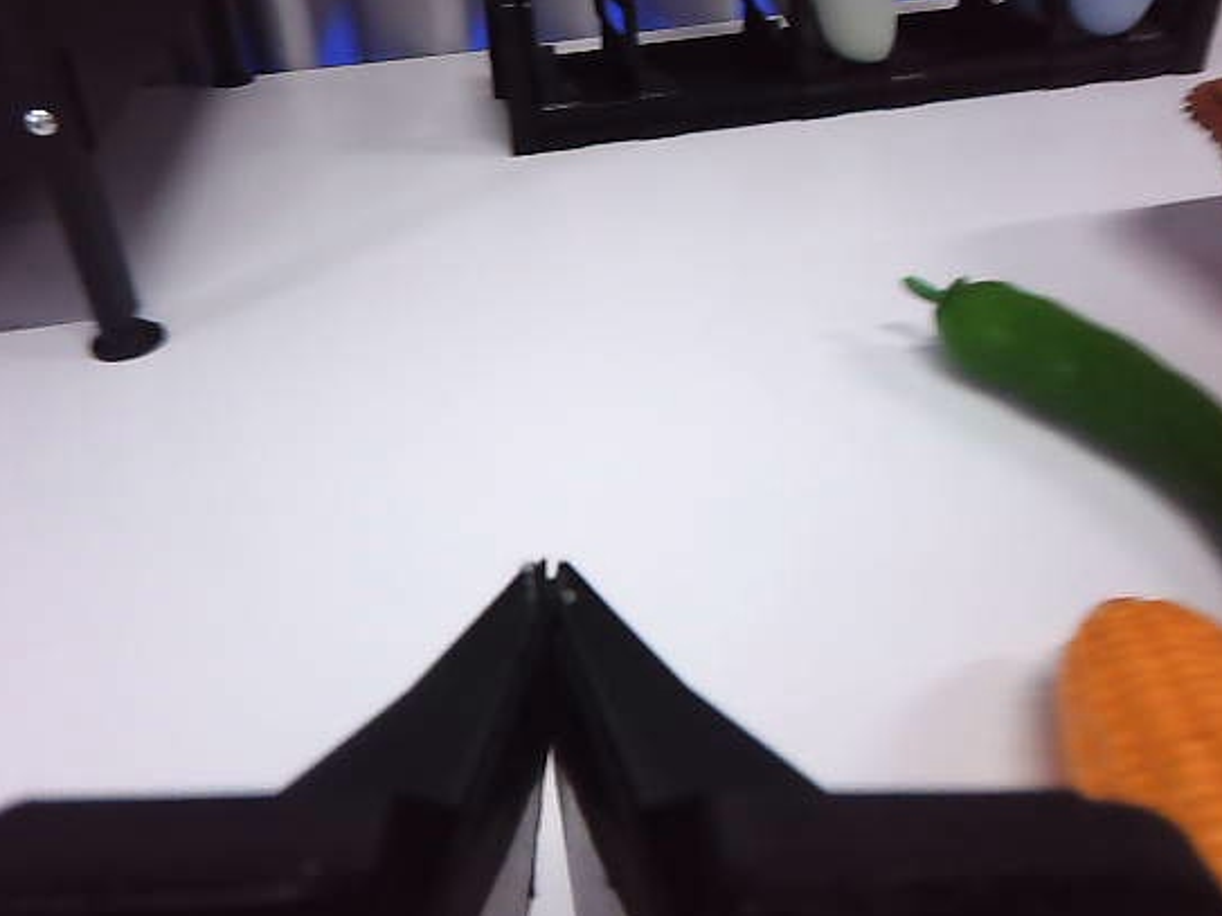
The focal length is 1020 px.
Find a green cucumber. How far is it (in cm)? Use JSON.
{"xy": [1106, 392], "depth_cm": 30.1}
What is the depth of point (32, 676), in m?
0.26
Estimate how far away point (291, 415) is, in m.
0.36
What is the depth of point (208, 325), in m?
0.41
